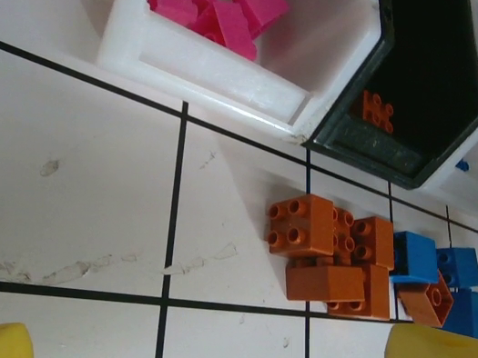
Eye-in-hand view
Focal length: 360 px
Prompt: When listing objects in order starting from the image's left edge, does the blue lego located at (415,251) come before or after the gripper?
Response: After.

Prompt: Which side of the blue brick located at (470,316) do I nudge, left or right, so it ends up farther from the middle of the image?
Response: Left.

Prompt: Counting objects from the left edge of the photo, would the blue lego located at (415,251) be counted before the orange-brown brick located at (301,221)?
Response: No.

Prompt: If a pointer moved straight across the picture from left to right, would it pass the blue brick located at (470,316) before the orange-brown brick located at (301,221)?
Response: No.

